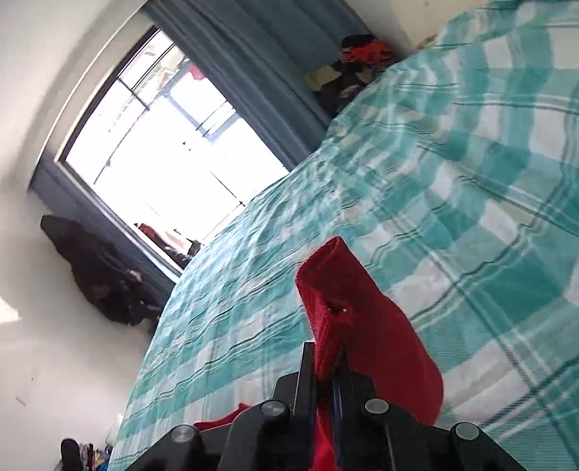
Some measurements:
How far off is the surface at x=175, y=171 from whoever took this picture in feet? 9.4 ft
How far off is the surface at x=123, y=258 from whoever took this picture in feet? 8.2 ft
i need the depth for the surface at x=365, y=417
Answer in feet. 0.2 ft
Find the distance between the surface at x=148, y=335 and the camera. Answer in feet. 8.4 ft
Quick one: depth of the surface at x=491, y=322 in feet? 0.8 ft
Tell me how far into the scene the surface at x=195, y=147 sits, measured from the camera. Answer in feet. 8.7 ft
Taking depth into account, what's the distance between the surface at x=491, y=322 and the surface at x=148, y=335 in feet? 9.7 ft
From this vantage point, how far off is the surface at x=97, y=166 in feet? 9.7 ft
